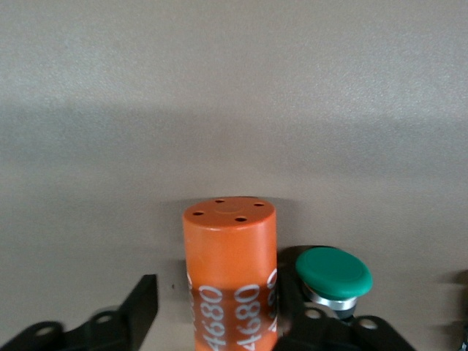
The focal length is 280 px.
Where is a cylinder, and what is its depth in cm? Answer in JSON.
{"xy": [230, 241], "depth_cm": 11.7}
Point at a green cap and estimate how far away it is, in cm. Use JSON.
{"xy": [333, 274], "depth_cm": 14.3}
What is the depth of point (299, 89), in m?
0.146
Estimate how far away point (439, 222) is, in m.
0.161
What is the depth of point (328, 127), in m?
0.150
